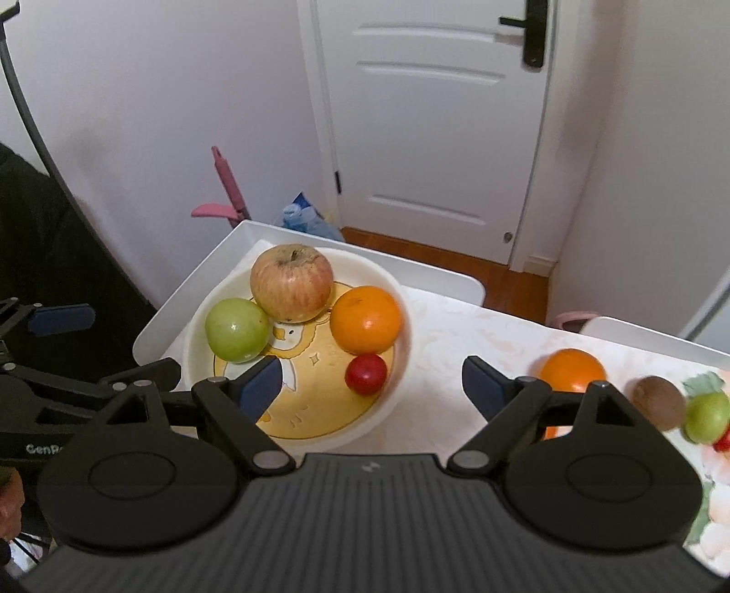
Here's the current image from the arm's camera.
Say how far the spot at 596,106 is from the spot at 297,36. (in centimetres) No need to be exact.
99
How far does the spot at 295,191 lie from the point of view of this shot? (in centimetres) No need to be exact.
124
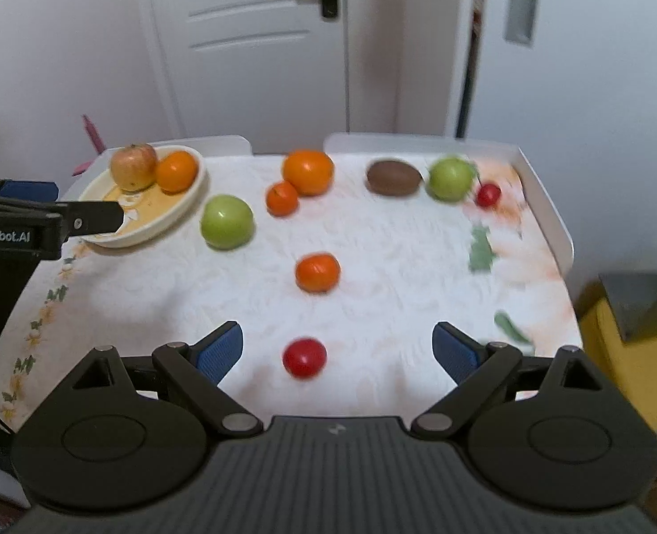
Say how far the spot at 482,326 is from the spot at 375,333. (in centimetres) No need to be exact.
10
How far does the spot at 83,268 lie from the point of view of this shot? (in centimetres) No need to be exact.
33
